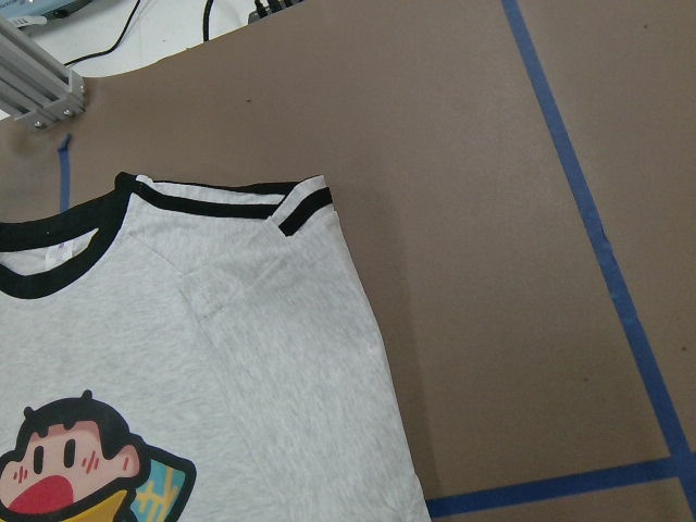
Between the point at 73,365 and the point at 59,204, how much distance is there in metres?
0.15

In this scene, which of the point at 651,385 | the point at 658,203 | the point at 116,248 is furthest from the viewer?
the point at 116,248

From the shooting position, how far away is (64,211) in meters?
0.44

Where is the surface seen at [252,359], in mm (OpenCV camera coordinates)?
(-66, 69, 345)

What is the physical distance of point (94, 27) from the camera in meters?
0.67

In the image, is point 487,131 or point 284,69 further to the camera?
point 284,69

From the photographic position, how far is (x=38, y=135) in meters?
0.47

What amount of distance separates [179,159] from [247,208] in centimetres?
8.8

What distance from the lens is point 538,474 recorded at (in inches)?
11.08

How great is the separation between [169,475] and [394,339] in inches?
7.05

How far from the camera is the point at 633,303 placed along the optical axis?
294mm

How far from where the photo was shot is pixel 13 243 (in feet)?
1.45

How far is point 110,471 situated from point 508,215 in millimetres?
327

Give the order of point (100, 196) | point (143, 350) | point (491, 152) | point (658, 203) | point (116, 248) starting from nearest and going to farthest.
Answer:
1. point (658, 203)
2. point (491, 152)
3. point (143, 350)
4. point (116, 248)
5. point (100, 196)

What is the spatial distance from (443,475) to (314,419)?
3.33 inches

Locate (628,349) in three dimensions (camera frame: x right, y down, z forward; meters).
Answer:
(0.159, 0.052, 0.287)

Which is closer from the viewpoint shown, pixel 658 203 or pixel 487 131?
pixel 658 203

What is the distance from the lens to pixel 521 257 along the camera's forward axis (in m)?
0.32

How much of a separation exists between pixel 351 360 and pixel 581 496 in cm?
14.8

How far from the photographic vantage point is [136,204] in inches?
16.12

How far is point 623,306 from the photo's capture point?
295 mm

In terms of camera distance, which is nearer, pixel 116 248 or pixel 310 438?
pixel 310 438

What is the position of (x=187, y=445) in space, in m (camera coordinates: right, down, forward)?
(-0.111, 0.127, 0.343)
